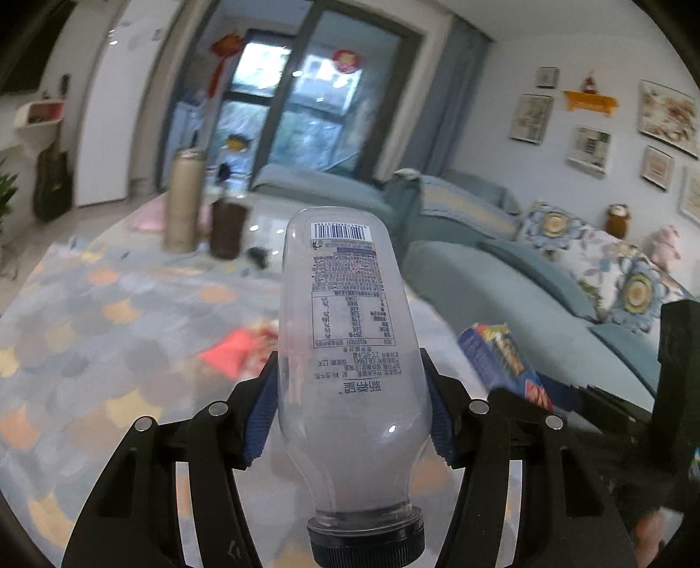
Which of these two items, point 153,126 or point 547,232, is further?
point 153,126

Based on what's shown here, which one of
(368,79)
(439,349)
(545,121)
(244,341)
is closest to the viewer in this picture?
(244,341)

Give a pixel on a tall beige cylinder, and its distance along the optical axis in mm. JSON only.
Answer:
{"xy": [184, 201], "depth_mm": 358}

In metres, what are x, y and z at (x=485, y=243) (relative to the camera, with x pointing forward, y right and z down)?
(1.135, 0.635, -0.217)

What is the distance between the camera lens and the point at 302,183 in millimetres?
1174

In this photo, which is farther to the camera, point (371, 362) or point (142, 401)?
point (142, 401)

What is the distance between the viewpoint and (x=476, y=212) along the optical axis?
3.708 ft

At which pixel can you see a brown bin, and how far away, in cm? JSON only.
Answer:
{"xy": [228, 232], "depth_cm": 41.9}

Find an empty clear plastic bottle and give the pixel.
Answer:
(350, 332)

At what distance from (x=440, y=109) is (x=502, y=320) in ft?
6.918

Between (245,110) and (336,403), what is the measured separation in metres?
3.761

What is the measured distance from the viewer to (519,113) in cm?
141.4

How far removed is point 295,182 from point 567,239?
1281 millimetres

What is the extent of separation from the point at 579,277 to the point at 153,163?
2.907 metres

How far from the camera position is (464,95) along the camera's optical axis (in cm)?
183.4

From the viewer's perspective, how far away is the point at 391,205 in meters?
1.337

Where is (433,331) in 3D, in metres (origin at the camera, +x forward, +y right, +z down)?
(0.438, 0.142, 0.072)

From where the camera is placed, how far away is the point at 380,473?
7.7cm

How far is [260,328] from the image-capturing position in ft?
1.042

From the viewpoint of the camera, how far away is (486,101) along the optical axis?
1.739 m

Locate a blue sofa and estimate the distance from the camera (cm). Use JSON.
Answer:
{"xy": [503, 280], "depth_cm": 82.3}
